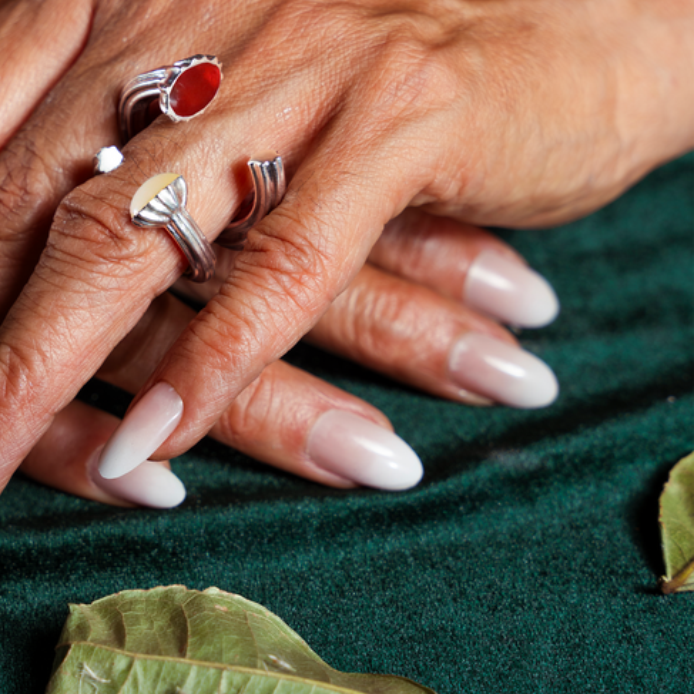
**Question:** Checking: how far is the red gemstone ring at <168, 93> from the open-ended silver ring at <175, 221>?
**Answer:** 0.023 meters

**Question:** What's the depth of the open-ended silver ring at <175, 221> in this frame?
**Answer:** 0.269 meters

